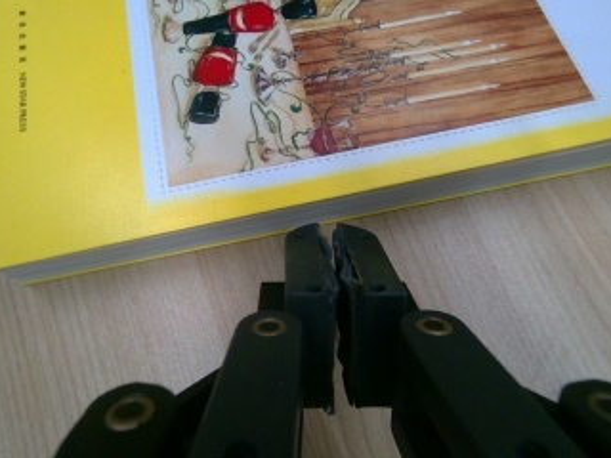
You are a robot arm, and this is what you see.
the surface at (228, 65) observed depth (cm) = 13.3
line length the surface at (228, 65) to the surface at (556, 218) (cm) = 11.0
direct distance the surface at (493, 279)–the surface at (298, 96) (cm) = 7.9
depth reading for the surface at (556, 218) (cm) = 12.2
lens-to-surface at (298, 96) distance (cm) = 13.0
depth at the surface at (126, 210) (cm) = 11.5
distance from camera to the surface at (0, 157) (cm) = 11.9
the surface at (493, 279) depth (cm) = 11.6
